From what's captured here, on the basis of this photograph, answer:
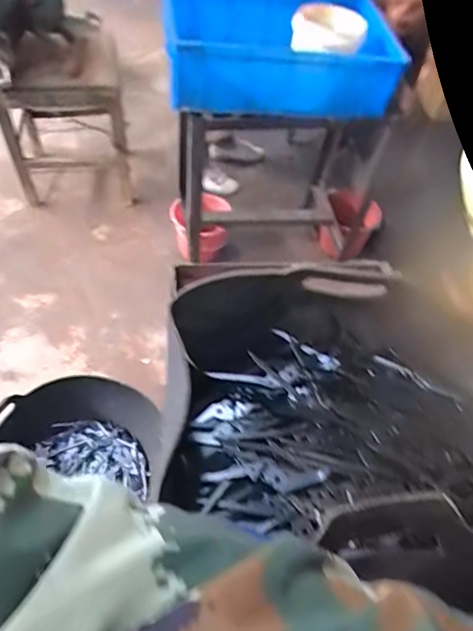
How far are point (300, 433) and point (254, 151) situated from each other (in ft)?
6.243

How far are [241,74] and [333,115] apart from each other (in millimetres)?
245

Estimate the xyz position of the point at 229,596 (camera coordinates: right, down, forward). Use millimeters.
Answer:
(-2, 99, 162)

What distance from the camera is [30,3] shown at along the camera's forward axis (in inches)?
52.49

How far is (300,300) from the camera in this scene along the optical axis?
0.579m

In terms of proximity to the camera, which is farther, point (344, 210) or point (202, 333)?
point (344, 210)

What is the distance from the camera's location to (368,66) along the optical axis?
3.493 ft

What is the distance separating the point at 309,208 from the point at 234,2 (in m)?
0.772

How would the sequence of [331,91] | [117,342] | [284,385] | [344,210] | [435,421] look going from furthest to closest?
[344,210] > [117,342] > [331,91] > [284,385] > [435,421]

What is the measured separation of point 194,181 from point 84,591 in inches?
52.01

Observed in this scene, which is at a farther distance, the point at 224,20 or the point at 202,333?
the point at 224,20

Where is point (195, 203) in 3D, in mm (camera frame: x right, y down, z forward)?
(-122, -327, 1426)

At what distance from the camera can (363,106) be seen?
1.137 metres

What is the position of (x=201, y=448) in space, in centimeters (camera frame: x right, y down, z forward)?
(-3.8, 14.4, 50.5)

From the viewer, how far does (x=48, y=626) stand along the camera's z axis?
0.449 feet

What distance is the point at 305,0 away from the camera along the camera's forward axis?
1123 millimetres

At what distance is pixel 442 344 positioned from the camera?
58.9 cm

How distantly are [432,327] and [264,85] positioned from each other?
72.6cm

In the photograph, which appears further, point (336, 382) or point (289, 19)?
point (289, 19)

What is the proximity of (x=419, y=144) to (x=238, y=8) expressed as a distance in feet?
2.474

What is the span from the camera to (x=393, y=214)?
5.725 feet

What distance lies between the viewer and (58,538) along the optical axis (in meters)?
0.154

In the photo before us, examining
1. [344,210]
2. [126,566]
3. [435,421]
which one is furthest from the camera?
[344,210]
